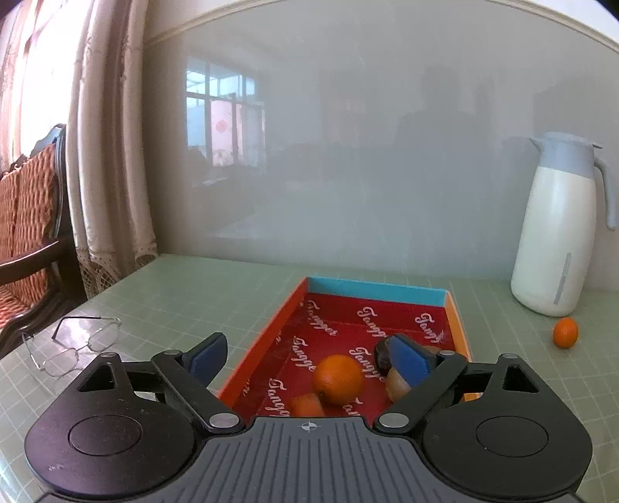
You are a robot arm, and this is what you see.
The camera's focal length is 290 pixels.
(1) In this picture, how far from the camera is pixel (526, 375)? I need it in centimeters.
Solution: Roughly 7 centimetres.
(2) checking depth order, pixel (484, 219) or pixel (407, 264) nearer the camera?
Solution: Pixel (484, 219).
(3) Ranking pixel (375, 201) and pixel (178, 260) by distance from the camera, which comes out farther?
Solution: Pixel (178, 260).
(4) Checking: how far is pixel (416, 172) from my camera right now? I need it in centimeters.
Solution: Roughly 44 centimetres.
(5) What's the depth of pixel (192, 163) in this frame? I need it in centimeters.
Solution: Roughly 56 centimetres.
